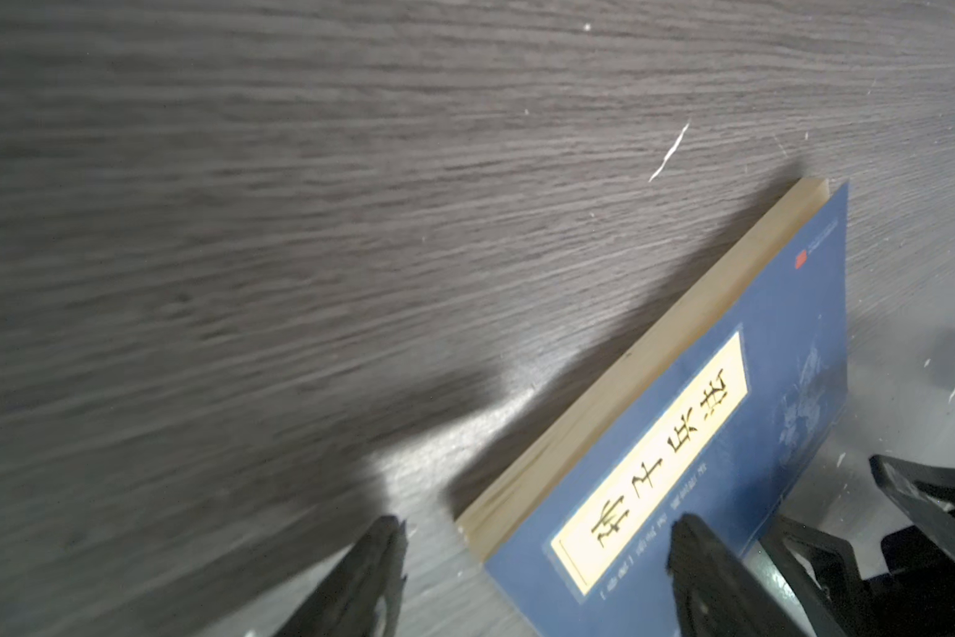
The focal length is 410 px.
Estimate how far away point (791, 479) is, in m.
0.202
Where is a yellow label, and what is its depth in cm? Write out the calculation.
Position in the image: (616, 510)
Endpoints: (566, 570), (742, 358)
Size in the image = √((742 − 566)² + (570 − 358)²) = 276 px
Actual size ≈ 9.0 cm
Depth = focal length × actual size / size in the image = 410 × 9.0 / 276 = 13.4 cm
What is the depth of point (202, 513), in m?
0.081
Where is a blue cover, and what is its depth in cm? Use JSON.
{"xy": [612, 631], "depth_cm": 14.0}
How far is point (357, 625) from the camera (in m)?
0.073
